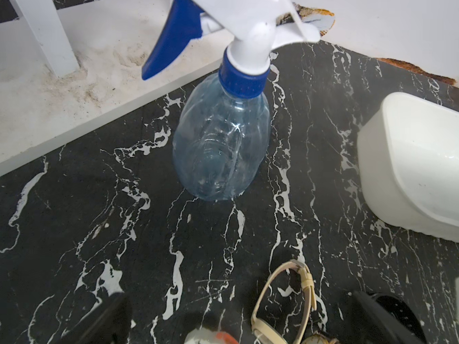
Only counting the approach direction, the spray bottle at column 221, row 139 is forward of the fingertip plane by 9 cm.
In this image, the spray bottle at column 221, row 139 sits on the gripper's left.
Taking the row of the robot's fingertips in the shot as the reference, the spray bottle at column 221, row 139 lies above it.
